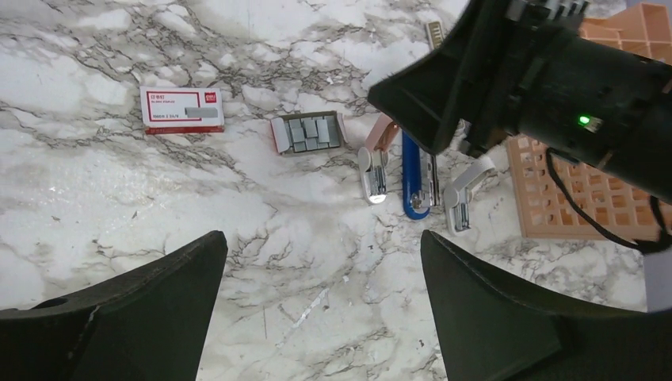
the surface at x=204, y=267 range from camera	12.4 centimeters
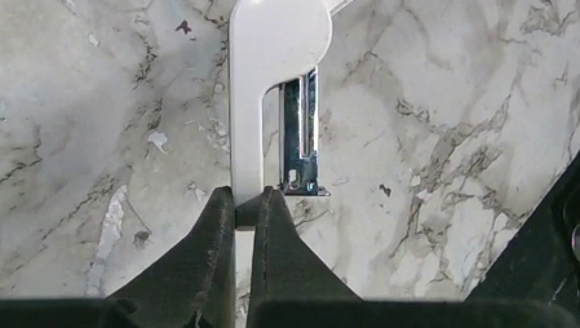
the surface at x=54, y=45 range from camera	18.9 centimeters
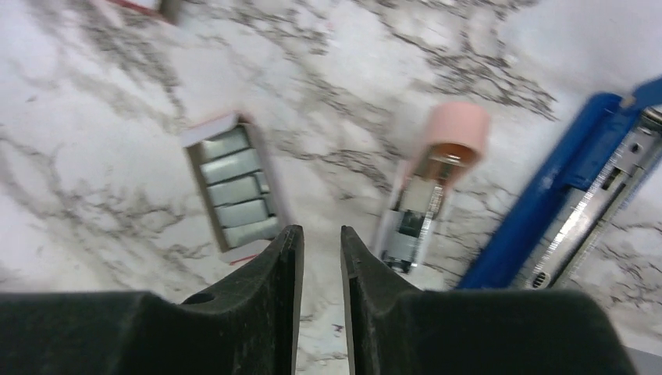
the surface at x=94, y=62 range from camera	20.0 centimeters
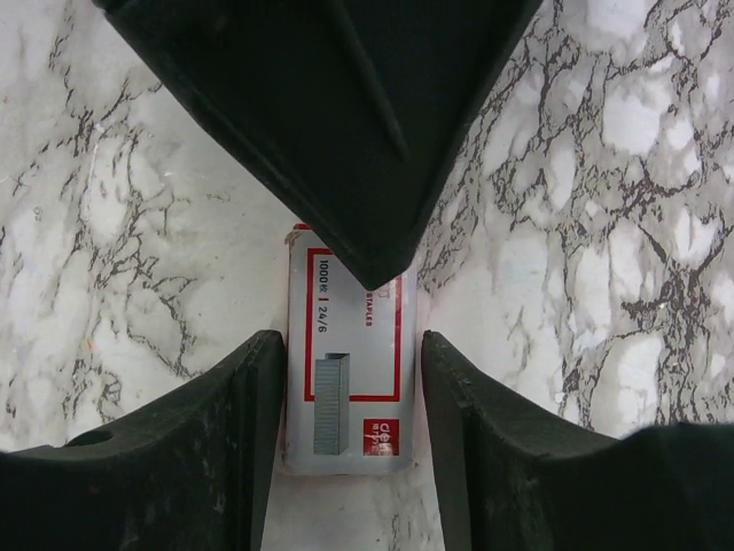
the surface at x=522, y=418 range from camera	8.0 centimeters
